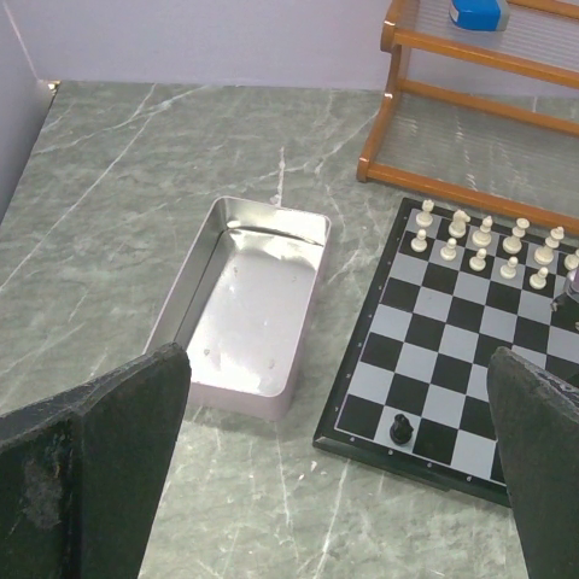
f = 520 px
The true width of the shiny metal tray at (233, 316) is 12 cm.
